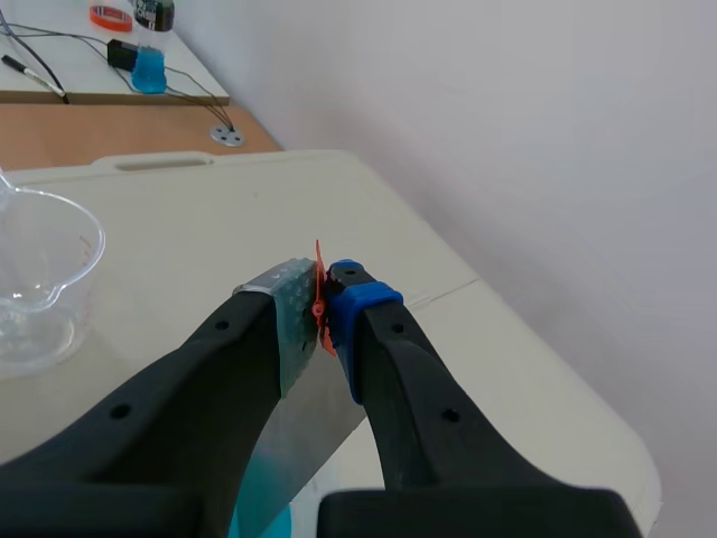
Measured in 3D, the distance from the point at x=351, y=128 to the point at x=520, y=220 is 36.1 cm.
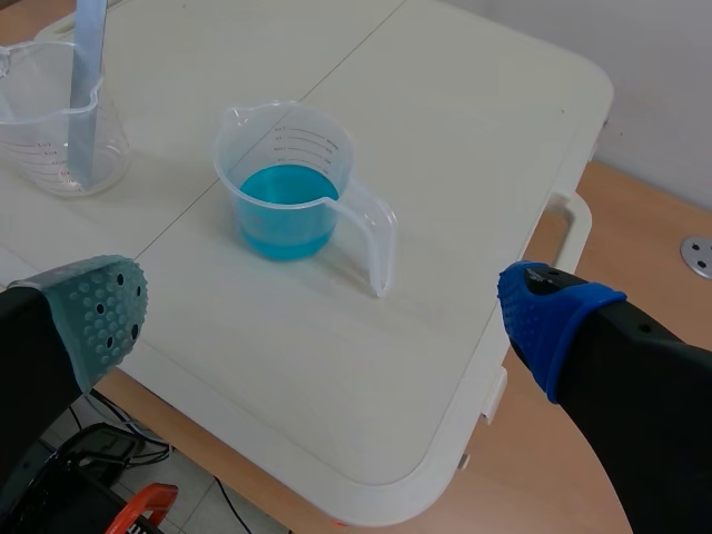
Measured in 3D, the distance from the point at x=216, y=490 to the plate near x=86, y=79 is 84.7 cm.
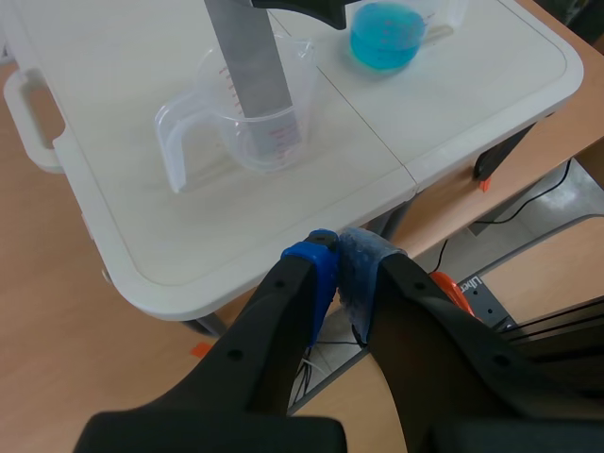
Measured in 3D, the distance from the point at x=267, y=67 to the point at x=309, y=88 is 4.1 cm.
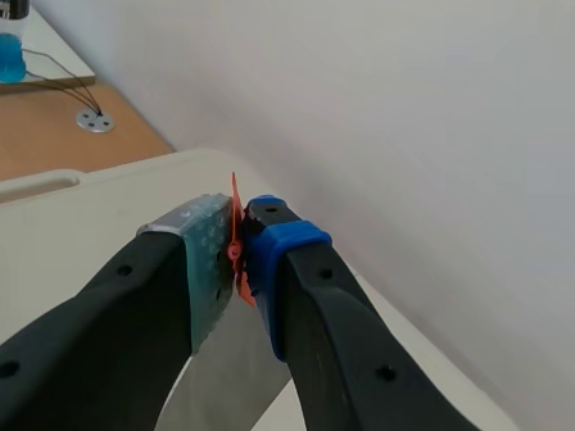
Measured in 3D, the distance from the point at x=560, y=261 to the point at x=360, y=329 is 59.4 cm.
